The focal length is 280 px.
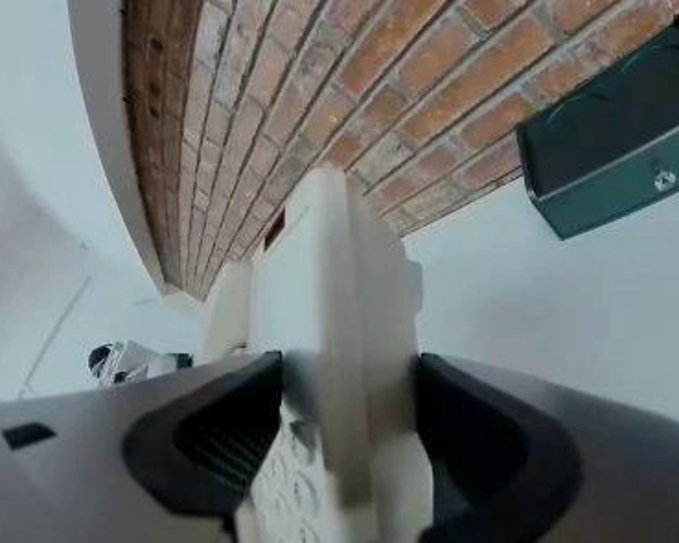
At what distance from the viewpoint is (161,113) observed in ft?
1.712

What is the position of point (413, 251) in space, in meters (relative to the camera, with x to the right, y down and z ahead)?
(0.145, -0.038, 0.539)

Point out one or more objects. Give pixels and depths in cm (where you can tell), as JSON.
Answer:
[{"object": "telephone", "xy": [335, 431], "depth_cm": 7.9}, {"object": "box", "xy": [644, 131]}]

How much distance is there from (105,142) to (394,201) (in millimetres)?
682

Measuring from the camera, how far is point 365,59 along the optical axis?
29.8 centimetres

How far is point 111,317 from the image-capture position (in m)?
2.219

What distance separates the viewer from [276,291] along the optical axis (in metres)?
0.114

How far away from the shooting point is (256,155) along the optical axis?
1.772 feet

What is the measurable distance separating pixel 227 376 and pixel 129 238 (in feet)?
4.244

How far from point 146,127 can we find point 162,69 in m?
0.241

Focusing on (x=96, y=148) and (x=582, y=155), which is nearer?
(x=582, y=155)

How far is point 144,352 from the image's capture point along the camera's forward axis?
232mm

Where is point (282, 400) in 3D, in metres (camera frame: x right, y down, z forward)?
(-0.022, 0.050, 0.105)

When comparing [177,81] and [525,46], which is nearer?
[525,46]

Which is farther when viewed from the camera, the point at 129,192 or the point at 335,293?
the point at 129,192

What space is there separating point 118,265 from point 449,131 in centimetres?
289.8

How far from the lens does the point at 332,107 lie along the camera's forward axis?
38.2 centimetres

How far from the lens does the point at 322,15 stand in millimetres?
261
